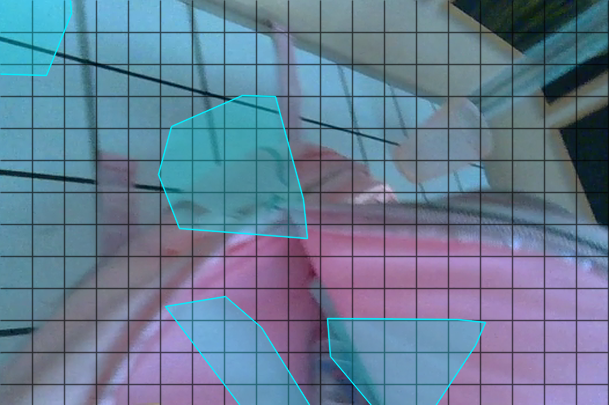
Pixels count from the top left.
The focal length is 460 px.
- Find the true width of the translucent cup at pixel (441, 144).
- Something like 7 cm.
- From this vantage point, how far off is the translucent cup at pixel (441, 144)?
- Depth: 52 cm.
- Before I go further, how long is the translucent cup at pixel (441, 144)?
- It comes to about 11 cm.
